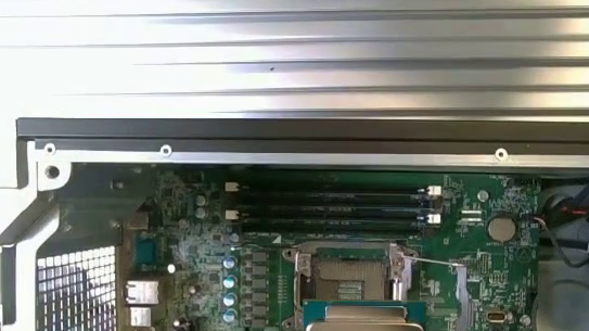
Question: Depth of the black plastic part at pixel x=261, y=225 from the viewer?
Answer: 32.7 cm

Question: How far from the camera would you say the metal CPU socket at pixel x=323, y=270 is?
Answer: 32.8 cm

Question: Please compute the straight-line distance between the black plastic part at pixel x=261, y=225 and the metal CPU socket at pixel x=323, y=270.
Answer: 5.9 cm

